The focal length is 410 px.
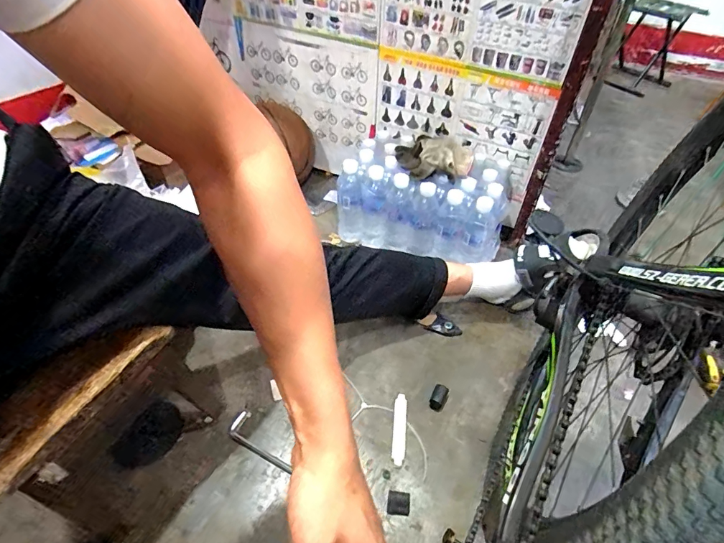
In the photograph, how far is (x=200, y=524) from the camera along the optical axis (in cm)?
60.5

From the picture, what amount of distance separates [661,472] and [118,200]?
589 mm

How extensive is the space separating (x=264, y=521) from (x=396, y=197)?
658 millimetres

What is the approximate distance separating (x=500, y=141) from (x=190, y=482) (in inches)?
36.22

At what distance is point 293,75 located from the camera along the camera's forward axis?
3.627 ft

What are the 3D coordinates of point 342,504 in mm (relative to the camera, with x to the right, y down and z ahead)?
(-12, 163, 286)

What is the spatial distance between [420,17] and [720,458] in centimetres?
93.6

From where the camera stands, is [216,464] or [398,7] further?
[398,7]

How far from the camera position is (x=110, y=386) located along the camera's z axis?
46.0cm

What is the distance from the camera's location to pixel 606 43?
85.71 inches

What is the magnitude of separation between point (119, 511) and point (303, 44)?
103.1 cm

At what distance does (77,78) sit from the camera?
0.788 feet

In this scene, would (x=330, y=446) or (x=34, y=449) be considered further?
(x=34, y=449)

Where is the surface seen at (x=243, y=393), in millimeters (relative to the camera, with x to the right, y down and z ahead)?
(-210, 220, 746)

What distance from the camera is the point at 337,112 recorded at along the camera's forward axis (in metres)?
1.121

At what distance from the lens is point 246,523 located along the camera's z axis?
60.6cm

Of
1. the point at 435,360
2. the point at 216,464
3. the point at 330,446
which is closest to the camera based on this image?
the point at 330,446

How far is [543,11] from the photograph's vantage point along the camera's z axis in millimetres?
766

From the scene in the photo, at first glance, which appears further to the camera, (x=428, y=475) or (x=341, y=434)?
(x=428, y=475)

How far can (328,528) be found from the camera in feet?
0.900

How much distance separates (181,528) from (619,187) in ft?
4.639

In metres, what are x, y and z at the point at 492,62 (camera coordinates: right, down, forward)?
(0.287, -0.455, 0.870)

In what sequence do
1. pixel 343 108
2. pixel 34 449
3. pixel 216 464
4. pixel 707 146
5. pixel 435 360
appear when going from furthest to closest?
pixel 343 108 > pixel 435 360 > pixel 216 464 > pixel 707 146 > pixel 34 449
